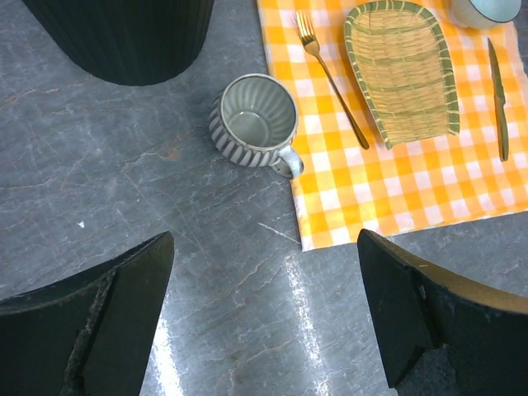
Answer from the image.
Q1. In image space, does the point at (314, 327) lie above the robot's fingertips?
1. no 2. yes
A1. 1.

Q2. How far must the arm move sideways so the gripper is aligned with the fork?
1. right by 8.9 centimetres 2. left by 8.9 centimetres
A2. 1.

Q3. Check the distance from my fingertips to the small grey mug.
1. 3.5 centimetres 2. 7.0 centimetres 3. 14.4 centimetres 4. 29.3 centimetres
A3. 4.

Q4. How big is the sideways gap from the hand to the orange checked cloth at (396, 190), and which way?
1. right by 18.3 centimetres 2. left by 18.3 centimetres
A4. 1.

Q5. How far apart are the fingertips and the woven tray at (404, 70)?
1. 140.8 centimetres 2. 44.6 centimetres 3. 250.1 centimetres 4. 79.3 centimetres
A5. 2.

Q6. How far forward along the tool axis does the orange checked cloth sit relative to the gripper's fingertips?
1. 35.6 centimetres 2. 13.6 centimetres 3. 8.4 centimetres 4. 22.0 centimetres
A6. 4.

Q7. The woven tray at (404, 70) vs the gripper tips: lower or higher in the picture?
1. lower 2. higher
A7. 2.

